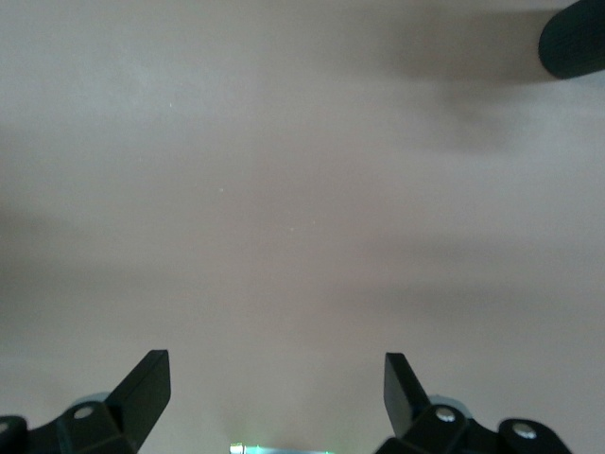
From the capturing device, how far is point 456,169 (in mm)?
561

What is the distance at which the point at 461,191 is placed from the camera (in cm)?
56.8

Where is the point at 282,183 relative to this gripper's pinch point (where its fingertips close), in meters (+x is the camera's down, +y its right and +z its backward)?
(-0.130, -0.024, -0.403)

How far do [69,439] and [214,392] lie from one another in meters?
0.603

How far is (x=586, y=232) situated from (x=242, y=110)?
0.576 meters

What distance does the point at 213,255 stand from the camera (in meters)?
0.592

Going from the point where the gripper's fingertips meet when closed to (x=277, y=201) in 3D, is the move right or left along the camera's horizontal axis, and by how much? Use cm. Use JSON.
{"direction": "left", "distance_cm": 3.2}

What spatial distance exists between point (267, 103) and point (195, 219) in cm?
21.2

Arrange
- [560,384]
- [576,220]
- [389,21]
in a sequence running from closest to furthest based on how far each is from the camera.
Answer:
[389,21] → [576,220] → [560,384]

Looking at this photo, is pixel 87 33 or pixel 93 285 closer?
pixel 87 33

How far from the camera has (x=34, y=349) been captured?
0.630 metres

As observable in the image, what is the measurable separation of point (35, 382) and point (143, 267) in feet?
0.996

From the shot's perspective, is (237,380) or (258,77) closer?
(258,77)

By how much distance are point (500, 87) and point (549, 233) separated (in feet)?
0.800

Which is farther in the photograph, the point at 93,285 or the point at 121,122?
the point at 93,285

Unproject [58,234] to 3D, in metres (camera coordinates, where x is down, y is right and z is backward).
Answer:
(0.009, -0.399, -0.586)

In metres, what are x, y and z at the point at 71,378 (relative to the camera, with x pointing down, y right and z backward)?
(0.267, -0.414, -0.643)

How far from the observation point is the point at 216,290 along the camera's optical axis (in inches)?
23.85

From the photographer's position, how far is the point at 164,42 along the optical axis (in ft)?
1.713

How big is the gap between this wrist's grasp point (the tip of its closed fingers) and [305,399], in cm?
54.5

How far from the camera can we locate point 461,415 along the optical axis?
10.2 cm

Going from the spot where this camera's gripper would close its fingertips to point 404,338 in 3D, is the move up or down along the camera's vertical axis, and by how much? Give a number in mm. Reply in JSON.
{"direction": "down", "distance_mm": 127}

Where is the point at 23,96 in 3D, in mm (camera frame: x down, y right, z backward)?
(-196, -419, -540)

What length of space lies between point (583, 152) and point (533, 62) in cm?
15.9

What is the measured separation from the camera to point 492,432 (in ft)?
0.342

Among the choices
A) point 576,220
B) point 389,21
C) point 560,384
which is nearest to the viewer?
point 389,21

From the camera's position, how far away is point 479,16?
51.4 centimetres
